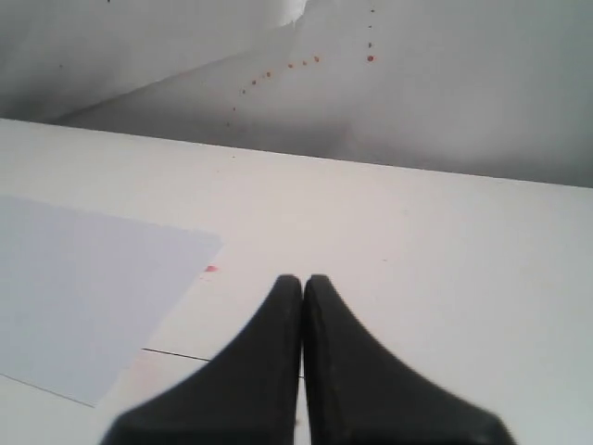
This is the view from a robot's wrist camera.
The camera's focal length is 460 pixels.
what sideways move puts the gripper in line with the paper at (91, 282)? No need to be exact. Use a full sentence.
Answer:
The lateral offset of the paper at (91, 282) from the gripper fingertips is 19 centimetres left.
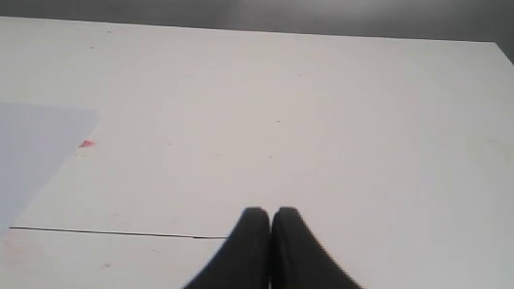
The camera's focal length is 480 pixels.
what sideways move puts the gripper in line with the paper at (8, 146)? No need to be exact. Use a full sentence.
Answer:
The lateral offset of the paper at (8, 146) from the gripper fingertips is 22 centimetres left.
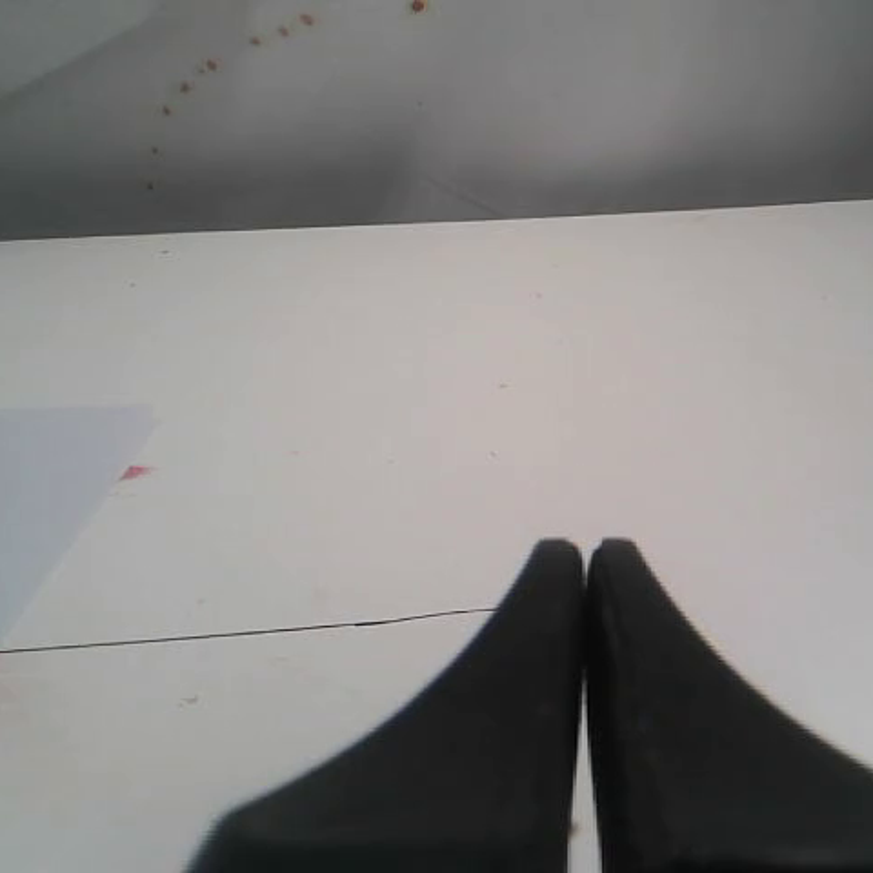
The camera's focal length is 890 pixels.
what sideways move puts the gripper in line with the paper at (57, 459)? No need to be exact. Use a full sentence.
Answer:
The lateral offset of the paper at (57, 459) from the gripper fingertips is 25 centimetres left.
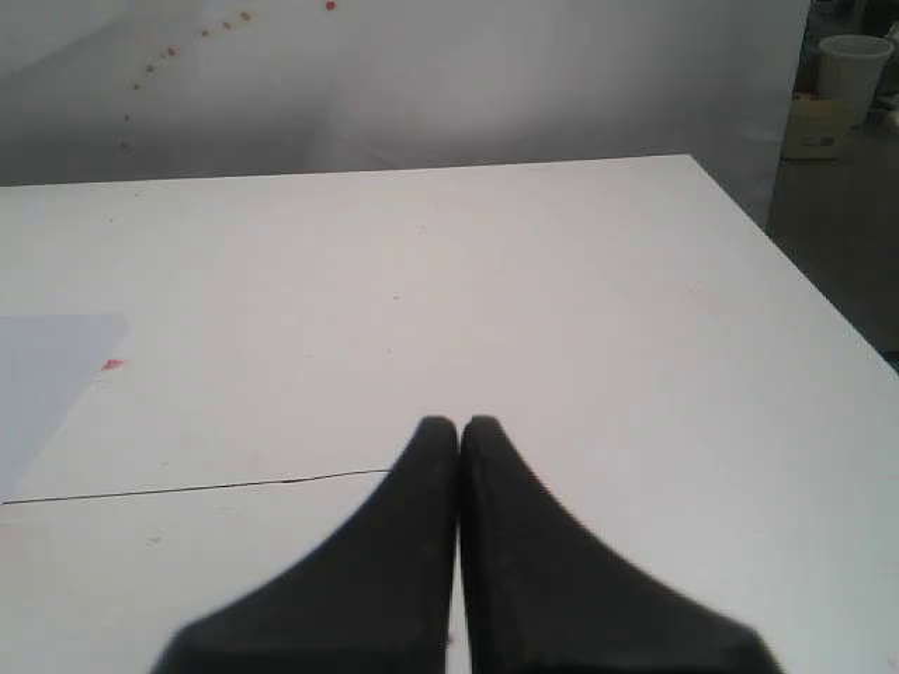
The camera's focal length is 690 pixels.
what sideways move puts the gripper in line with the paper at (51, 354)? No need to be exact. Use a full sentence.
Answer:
The lateral offset of the paper at (51, 354) from the gripper fingertips is 25 centimetres left.
